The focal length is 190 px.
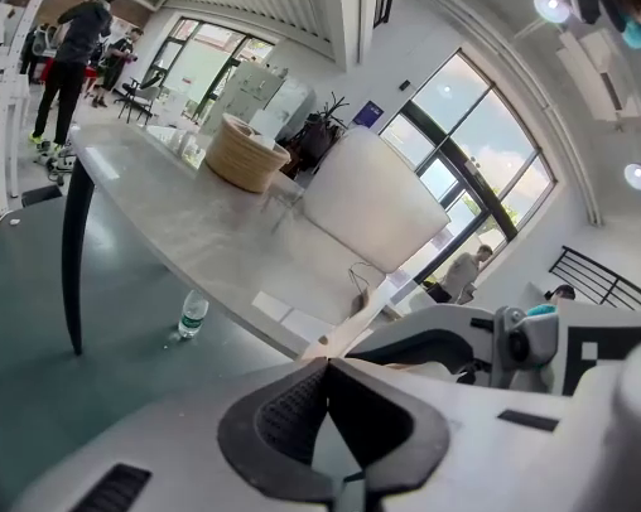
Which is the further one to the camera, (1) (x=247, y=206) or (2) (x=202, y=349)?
(2) (x=202, y=349)

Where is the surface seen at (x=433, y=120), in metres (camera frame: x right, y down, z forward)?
(1.988, -2.436, 2.702)

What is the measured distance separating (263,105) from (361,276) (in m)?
3.278

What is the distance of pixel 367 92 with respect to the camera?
253.1cm

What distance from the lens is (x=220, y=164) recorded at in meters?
0.295

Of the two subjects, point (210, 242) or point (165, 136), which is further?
point (165, 136)

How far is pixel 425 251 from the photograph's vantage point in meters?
3.589

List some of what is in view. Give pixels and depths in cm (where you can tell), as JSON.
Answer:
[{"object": "large white container", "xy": [371, 201], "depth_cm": 42.7}, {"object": "black table leg", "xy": [72, 259]}, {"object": "wicker basket", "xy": [241, 153], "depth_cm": 28.2}, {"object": "plastic bottle", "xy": [189, 313], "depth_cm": 62.1}]

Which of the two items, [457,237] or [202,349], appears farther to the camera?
[457,237]

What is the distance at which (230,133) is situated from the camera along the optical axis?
10.51 inches

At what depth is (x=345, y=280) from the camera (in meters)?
0.321

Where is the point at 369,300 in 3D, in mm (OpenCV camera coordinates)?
(77, 71, 291)

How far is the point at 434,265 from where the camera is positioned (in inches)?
142.47

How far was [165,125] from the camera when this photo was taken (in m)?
2.788

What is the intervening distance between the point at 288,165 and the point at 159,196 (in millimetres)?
2541

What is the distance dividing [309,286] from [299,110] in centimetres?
321.8

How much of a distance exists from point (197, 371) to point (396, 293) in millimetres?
808

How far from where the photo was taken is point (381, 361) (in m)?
0.133
